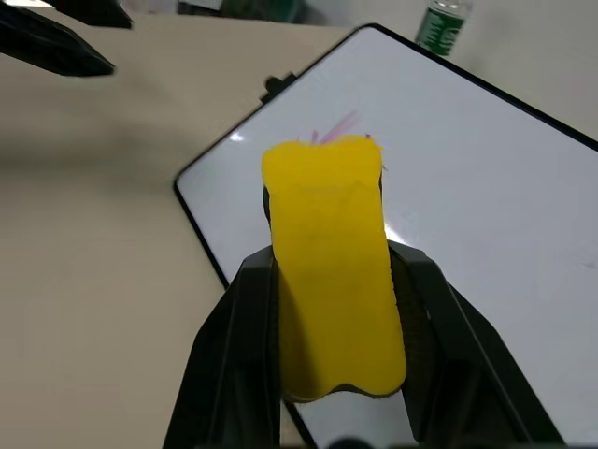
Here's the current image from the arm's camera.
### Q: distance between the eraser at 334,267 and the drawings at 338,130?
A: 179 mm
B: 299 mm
A

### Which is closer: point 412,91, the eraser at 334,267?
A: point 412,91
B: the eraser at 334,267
B

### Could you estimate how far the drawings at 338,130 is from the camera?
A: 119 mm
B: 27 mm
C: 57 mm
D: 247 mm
D

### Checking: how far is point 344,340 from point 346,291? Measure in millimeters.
10 mm

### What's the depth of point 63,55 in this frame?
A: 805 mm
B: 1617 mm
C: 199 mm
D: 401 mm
C

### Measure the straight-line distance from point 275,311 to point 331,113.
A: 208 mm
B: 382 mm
A

